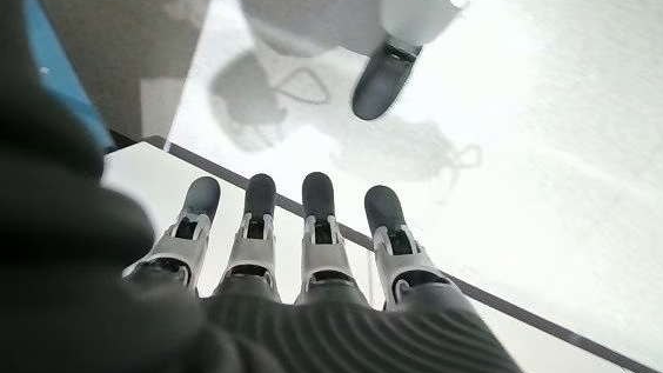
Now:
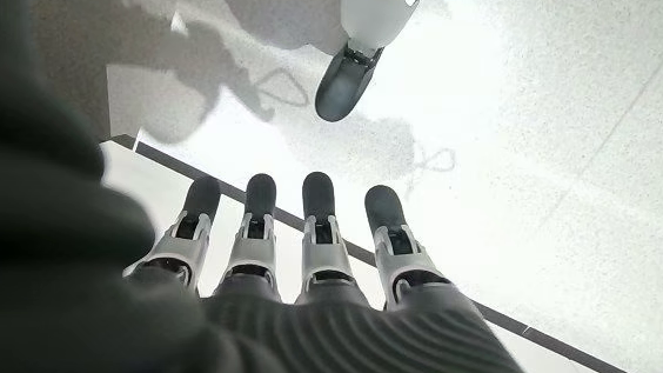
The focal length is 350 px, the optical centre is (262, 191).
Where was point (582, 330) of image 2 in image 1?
[634, 338]
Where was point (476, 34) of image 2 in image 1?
[527, 27]
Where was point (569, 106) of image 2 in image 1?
[626, 102]
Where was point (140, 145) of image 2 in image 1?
[172, 146]
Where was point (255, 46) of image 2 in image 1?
[290, 43]
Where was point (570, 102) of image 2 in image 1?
[628, 98]
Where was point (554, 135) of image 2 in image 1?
[610, 133]
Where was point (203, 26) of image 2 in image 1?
[238, 25]
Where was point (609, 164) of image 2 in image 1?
out of view
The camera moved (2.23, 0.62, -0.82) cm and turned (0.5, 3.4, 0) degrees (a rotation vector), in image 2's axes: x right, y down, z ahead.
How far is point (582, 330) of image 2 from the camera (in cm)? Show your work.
In image 1: (634, 338)
Lens distortion: too large to triangulate
Depth by eye ~ 59.8 cm
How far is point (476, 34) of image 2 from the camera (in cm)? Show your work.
In image 1: (527, 27)
Lens distortion: small
Without the rotation = (527, 27) rotated by (-0.5, -3.4, 0) degrees = (495, 37)
Disparity in x = 495 - 476 = 19 px
Pixels from centre = 495 - 262 = 233 px
Depth = (focal length * move right - pixels from centre * move ahead) / disparity = (350 * 2.23 - 233 * (-0.82)) / 19 = (780.5 - (-191.06)) / 19 = 971.56 / 19 = 51.1 cm
